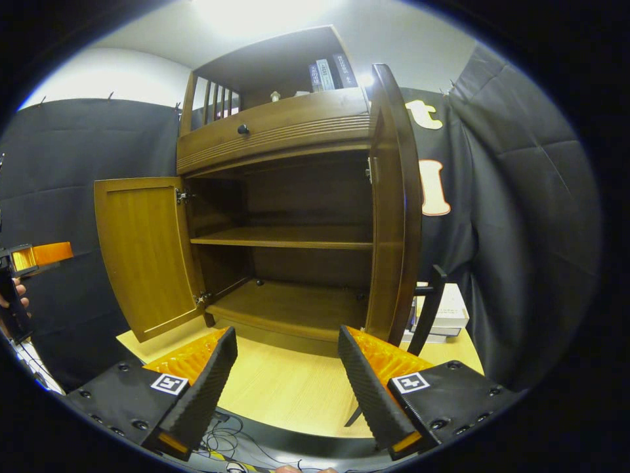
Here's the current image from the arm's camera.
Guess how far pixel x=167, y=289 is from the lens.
52.4 cm
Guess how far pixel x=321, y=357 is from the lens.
52.3 cm
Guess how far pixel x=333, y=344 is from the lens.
58.6 cm
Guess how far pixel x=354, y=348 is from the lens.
10.7 cm
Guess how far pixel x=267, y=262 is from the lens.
91.1 cm
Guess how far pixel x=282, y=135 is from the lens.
41.9 cm
